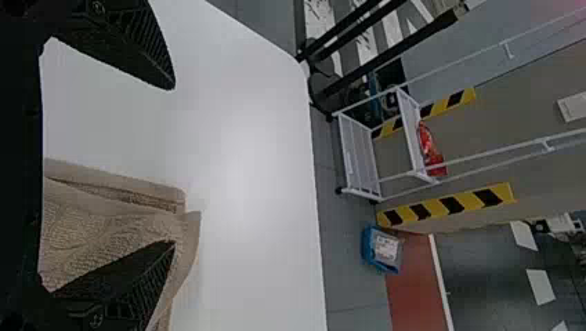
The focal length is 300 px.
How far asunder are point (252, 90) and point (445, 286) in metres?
2.779

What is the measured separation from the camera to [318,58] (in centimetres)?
206.9

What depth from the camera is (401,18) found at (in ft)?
14.333

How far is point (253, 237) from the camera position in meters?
0.303

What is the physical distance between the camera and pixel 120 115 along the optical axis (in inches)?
9.89

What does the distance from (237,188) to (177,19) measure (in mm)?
197

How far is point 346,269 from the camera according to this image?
5.543ft

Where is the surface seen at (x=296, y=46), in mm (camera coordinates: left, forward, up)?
(-23, 2071, 820)

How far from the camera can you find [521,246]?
5299 mm

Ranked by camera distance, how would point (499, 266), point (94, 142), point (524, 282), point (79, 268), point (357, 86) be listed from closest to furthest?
point (79, 268) → point (94, 142) → point (357, 86) → point (499, 266) → point (524, 282)

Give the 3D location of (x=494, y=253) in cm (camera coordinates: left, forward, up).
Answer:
(-263.7, 389.1, -117.1)

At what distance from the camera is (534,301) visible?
15.140 feet

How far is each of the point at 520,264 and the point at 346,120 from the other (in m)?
4.641

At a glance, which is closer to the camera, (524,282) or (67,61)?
(67,61)

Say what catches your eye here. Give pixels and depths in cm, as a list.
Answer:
- towel (116, 228): 21.1 cm

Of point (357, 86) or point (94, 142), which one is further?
point (357, 86)

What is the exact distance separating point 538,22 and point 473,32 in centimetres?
33.5

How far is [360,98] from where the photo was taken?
93.25 inches
